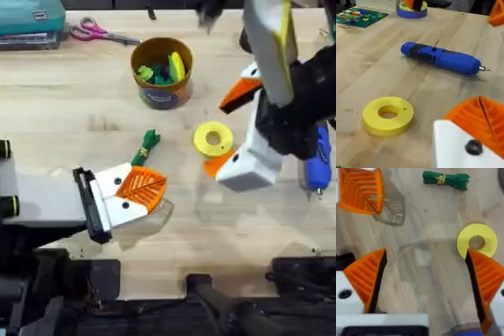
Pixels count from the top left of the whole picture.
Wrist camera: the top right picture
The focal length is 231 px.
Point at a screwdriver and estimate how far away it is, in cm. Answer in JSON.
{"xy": [440, 58], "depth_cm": 54.5}
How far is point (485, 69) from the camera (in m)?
0.56
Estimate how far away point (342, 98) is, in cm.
45.8
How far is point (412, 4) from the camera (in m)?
0.26
